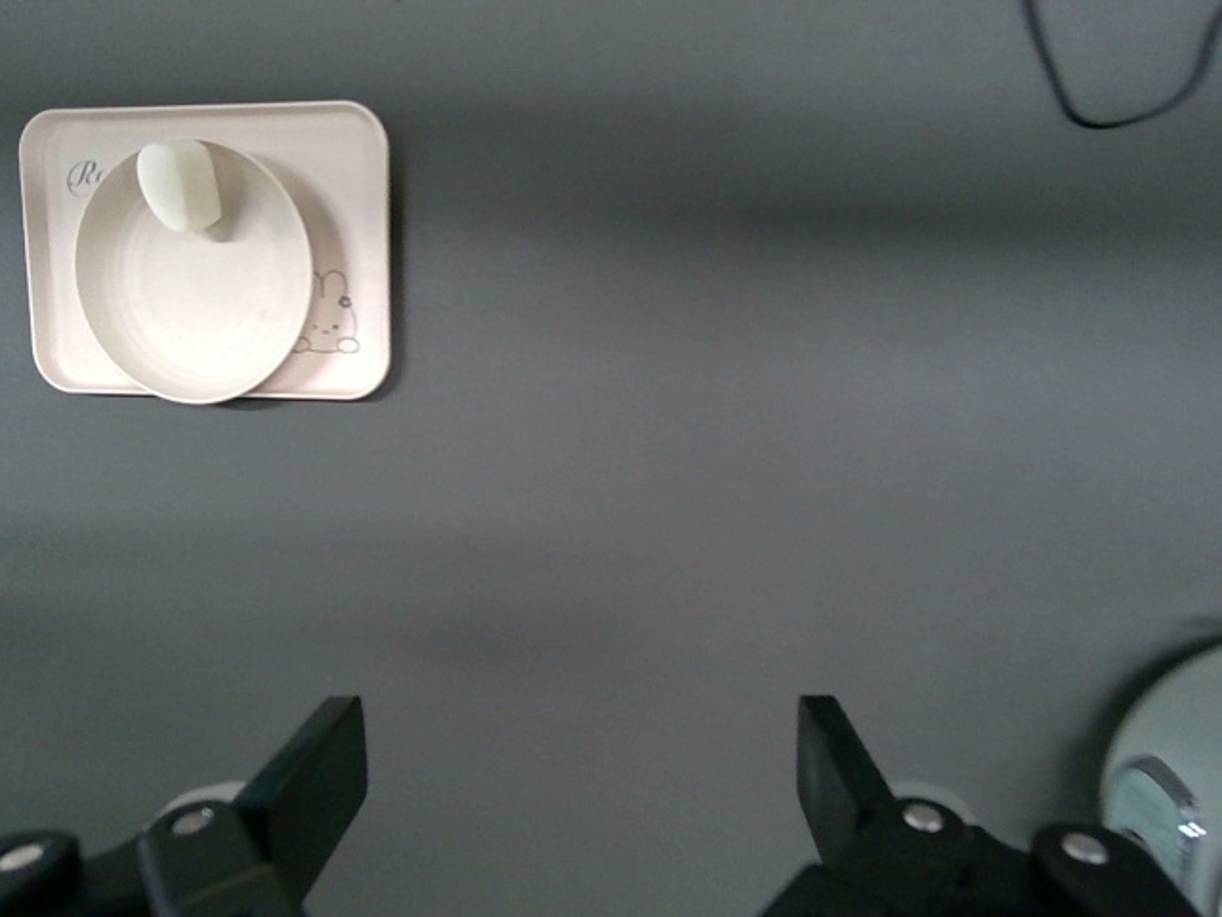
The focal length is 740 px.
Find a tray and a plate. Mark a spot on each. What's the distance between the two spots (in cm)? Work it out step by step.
Tray: pixel (325, 148), depth ≈ 55.6 cm
Plate: pixel (197, 314), depth ≈ 58.7 cm
Difference in the image plane ≈ 16.6 cm
Depth difference = 58.7 - 55.6 = 3.1 cm
Distance = sqrt(difference in the image plane^2 + depth difference^2) = sqrt(16.6^2 + 3.1^2) = 16.9 cm
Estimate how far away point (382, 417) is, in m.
0.578
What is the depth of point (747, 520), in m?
0.550
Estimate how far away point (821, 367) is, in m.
0.530
